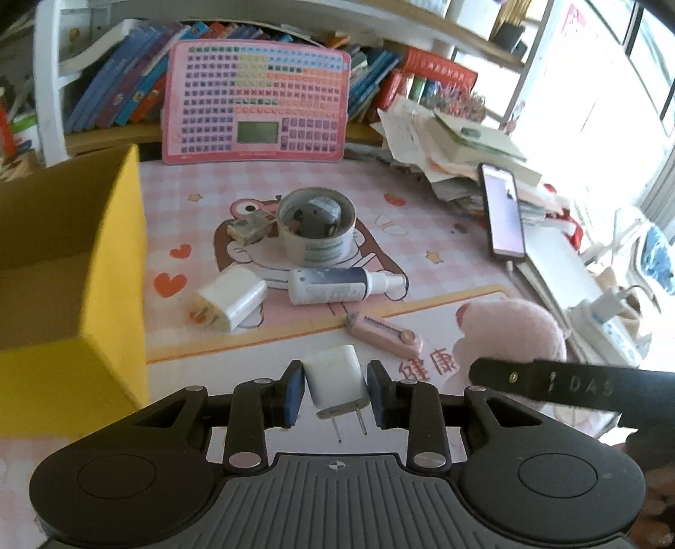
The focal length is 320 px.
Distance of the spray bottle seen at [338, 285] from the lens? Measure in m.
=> 0.285 m
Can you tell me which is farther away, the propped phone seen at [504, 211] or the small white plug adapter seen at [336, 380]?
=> the propped phone
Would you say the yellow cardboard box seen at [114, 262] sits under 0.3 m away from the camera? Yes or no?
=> yes
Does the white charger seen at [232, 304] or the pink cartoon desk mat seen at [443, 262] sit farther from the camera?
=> the pink cartoon desk mat
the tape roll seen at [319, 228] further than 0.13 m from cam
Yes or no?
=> yes
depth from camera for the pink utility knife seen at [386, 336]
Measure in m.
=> 0.278 m
